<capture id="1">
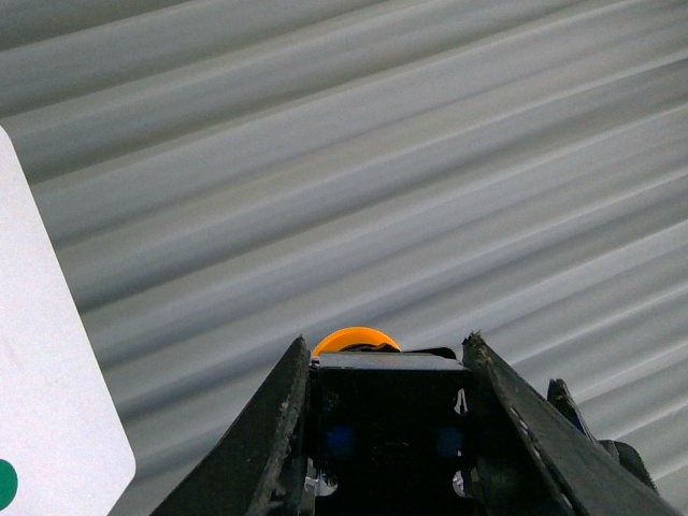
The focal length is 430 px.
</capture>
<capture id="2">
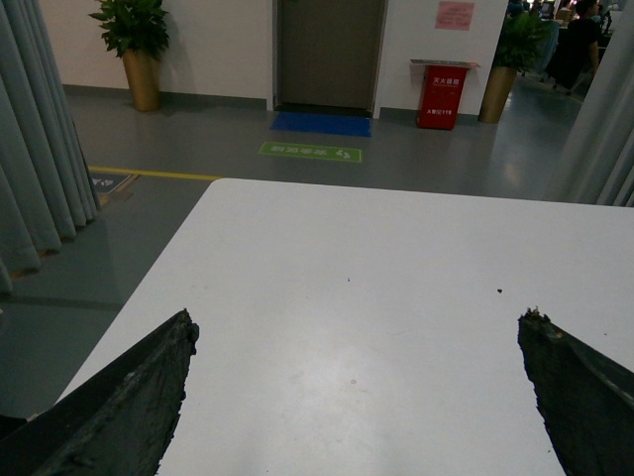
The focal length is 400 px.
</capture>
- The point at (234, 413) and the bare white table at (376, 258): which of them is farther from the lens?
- the bare white table at (376, 258)
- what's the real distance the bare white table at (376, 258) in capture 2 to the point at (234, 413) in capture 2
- 29.1 cm
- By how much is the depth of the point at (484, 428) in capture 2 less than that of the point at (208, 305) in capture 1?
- 59.3 cm
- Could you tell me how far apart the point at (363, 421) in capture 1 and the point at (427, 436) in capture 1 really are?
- 1.3 cm
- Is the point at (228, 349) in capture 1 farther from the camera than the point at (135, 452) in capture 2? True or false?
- true
